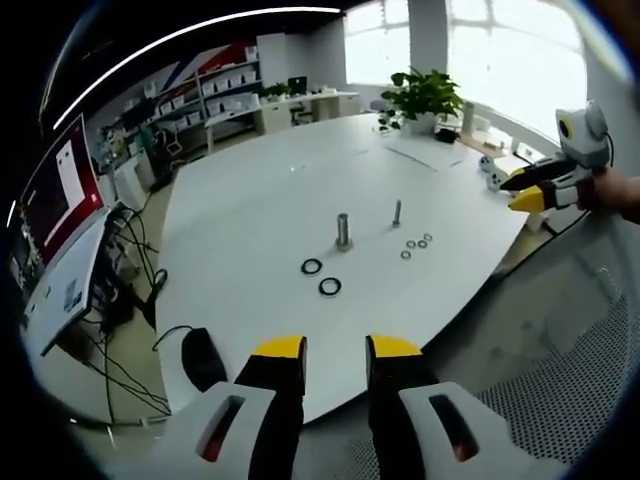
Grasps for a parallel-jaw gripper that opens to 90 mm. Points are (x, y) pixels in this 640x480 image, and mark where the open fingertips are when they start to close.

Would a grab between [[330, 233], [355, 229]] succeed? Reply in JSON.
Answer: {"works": true}

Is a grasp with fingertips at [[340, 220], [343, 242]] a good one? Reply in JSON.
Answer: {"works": true}

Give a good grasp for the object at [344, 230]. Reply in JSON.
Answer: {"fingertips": [[332, 227], [354, 233]]}

